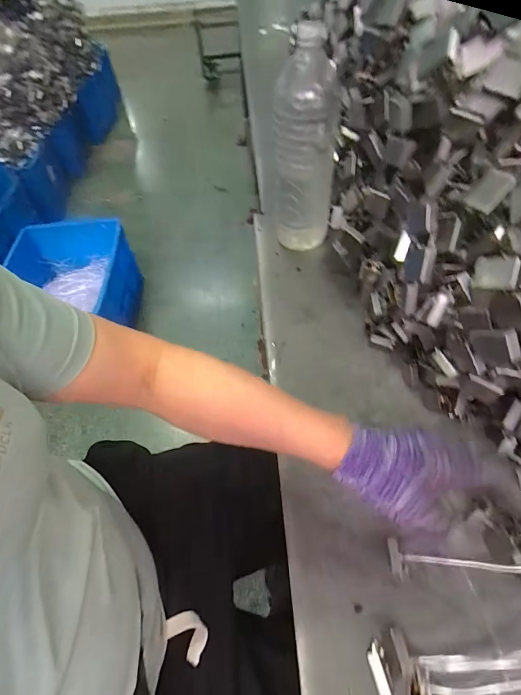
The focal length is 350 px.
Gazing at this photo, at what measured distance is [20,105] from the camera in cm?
180.2

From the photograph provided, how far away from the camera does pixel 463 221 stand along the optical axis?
0.33 metres

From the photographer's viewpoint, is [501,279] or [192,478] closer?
[501,279]

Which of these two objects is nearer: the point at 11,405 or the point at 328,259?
the point at 11,405

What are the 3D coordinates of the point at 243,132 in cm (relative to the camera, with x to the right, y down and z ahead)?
(-11.3, -141.0, 227.9)

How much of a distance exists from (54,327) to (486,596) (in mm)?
485

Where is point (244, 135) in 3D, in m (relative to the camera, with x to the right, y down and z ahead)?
(-0.104, -1.381, 2.271)

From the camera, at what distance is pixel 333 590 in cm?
37.2

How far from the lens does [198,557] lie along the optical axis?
47.4 centimetres

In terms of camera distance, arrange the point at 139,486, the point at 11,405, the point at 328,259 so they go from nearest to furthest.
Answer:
the point at 11,405 < the point at 139,486 < the point at 328,259

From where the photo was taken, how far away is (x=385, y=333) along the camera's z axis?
1.674 feet

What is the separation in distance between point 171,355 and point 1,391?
14.7cm

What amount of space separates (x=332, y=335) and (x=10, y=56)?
242.2 centimetres

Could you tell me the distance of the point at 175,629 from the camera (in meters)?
0.36

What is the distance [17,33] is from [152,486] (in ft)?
7.84

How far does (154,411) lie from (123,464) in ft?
0.56

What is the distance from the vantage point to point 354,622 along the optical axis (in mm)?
353

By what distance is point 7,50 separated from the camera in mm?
1794

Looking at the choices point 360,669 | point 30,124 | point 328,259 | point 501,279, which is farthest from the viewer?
point 30,124

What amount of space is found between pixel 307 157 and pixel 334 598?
0.57m

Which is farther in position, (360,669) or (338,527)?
(338,527)

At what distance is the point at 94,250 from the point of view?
1584 mm

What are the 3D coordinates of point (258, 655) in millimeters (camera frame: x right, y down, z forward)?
(-3, 372, 420)
